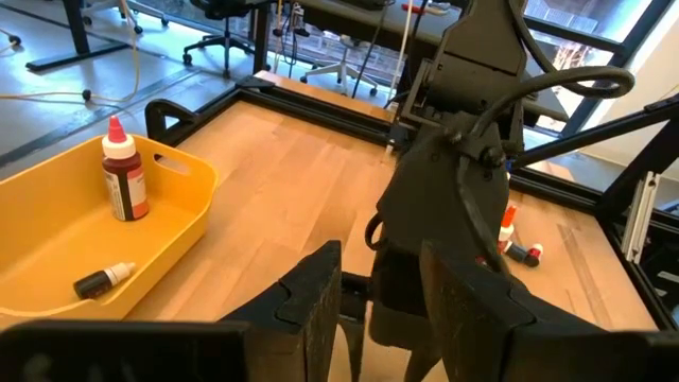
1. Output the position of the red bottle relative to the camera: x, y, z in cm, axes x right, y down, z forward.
-22.5, -2.3, 34.9
